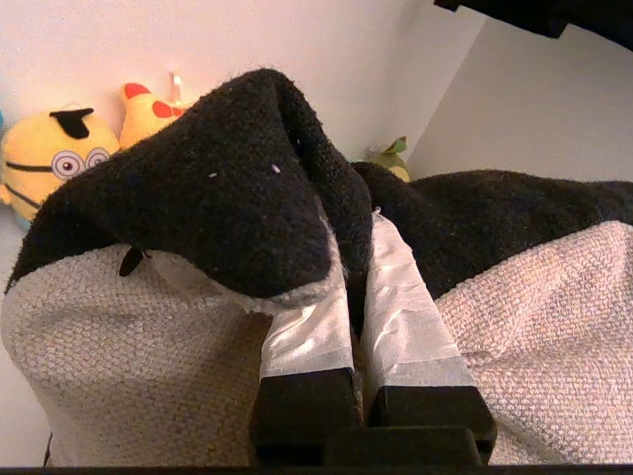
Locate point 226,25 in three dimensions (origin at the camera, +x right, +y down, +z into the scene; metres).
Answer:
(-0.120, -0.283, 0.569)

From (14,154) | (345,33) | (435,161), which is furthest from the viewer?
(435,161)

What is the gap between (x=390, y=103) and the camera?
81.3cm

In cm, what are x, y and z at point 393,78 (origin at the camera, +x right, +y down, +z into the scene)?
(13.8, -28.7, 77.9)

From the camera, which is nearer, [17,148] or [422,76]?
[17,148]

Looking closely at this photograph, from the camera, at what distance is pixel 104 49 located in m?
0.509

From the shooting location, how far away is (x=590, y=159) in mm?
744

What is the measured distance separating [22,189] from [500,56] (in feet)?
2.627

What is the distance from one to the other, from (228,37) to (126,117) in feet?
0.574

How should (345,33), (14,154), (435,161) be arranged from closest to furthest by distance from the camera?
(14,154) < (345,33) < (435,161)

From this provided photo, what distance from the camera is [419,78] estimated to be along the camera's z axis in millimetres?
817

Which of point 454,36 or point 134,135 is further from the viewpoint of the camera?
point 454,36

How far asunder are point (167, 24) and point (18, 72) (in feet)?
0.587

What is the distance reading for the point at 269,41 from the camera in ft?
2.018

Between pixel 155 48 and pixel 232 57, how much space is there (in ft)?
0.347

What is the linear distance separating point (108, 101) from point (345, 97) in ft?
1.255

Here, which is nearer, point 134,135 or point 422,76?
point 134,135

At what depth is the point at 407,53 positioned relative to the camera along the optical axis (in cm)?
76.4

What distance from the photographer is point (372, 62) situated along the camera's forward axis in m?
0.734

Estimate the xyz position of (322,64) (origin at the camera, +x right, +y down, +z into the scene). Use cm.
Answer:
(0.8, -27.4, 68.4)

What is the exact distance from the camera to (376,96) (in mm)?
784

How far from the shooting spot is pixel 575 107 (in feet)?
2.433

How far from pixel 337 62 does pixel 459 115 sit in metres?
0.315
